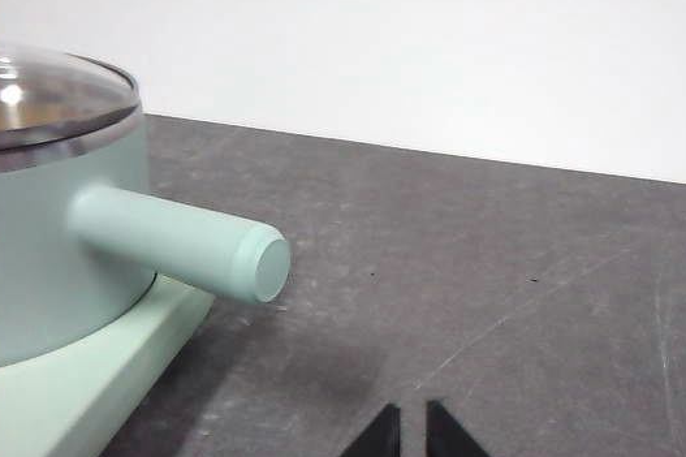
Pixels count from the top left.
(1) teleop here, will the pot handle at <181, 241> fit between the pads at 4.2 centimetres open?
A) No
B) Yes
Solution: B) Yes
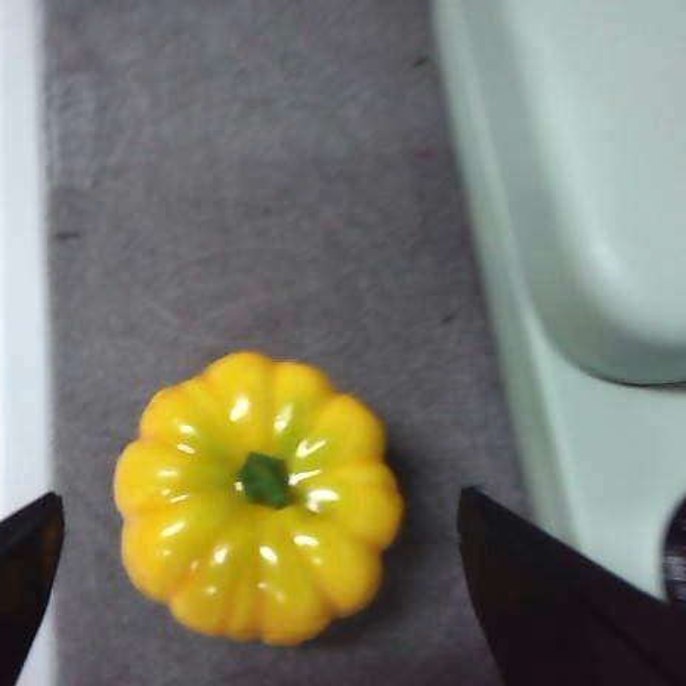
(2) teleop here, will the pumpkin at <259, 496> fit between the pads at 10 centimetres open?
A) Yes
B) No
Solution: A) Yes
